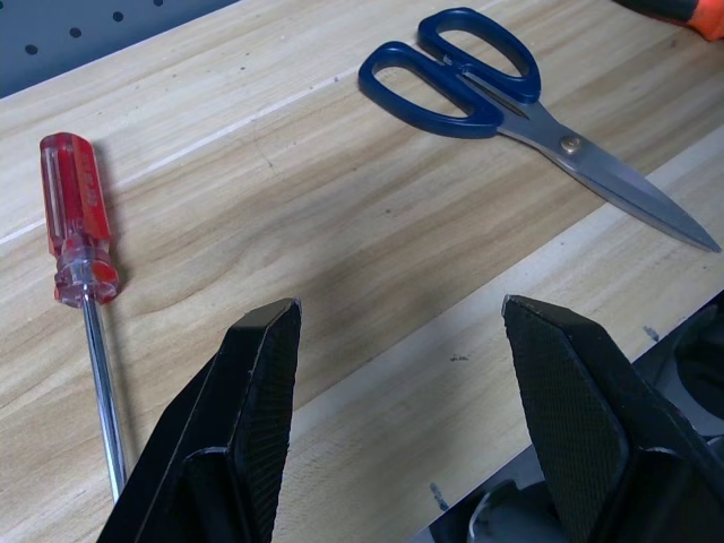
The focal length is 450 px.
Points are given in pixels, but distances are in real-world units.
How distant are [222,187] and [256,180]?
0.63 inches

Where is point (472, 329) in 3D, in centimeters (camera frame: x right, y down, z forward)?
(4.4, 2.2, 17.6)

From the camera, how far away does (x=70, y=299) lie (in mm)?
175

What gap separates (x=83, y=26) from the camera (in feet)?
0.83

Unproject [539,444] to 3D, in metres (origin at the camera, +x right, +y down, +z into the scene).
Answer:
(0.034, 0.033, 0.085)

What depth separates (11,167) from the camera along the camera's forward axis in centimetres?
21.8

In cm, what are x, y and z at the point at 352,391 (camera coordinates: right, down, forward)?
(-0.3, 4.4, 16.5)

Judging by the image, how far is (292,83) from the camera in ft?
0.78

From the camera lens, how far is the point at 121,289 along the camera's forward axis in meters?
0.18

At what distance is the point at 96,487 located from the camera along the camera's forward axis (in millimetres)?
149

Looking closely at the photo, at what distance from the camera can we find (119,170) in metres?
0.21

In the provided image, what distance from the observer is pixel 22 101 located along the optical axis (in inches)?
9.78

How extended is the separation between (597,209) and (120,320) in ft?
0.69

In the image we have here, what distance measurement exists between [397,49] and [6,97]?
224 mm

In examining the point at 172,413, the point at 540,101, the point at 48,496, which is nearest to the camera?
the point at 172,413

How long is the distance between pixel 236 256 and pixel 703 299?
19.7cm

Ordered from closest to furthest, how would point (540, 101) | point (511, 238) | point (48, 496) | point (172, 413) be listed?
point (172, 413)
point (48, 496)
point (511, 238)
point (540, 101)

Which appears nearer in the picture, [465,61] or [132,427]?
[132,427]

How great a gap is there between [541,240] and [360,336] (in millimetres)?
90

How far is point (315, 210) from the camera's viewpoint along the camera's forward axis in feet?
0.66

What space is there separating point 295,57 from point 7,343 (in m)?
0.20

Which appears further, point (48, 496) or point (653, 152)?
point (653, 152)

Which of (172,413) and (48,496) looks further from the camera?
(48,496)
